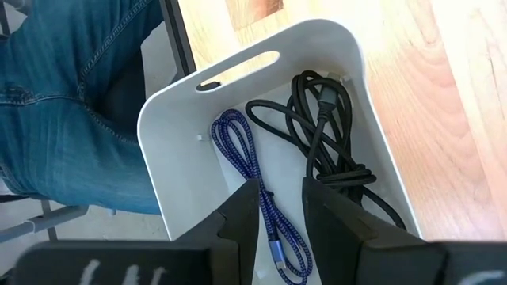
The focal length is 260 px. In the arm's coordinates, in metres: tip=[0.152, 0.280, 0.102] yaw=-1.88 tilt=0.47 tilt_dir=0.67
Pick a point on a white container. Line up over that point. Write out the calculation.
White container: pixel (196, 179)
Where the gripper would land: (306, 165)
Gap right in the picture ≈ -0.083 m
Gap up in the picture ≈ -0.016 m
Picture right, in the arm's axes = (cos(yaw), sin(yaw)) = (cos(-1.88), sin(-1.88)) = (-0.304, -0.953)
Picture up, in the arm's axes = (-sin(yaw), cos(yaw)) = (0.953, -0.304)
Move = gap right × picture right + gap up × picture up = -0.083 × (-0.304, -0.953) + (-0.016) × (0.953, -0.304) = (0.010, 0.084) m
Goal = tip + move = (0.152, 0.280) + (0.010, 0.084) = (0.162, 0.364) m
Distance to move = √(0.010² + 0.084²) = 0.085 m
Lined up to begin with (within 0.02 m)? 0.085 ≥ 0.02, so no
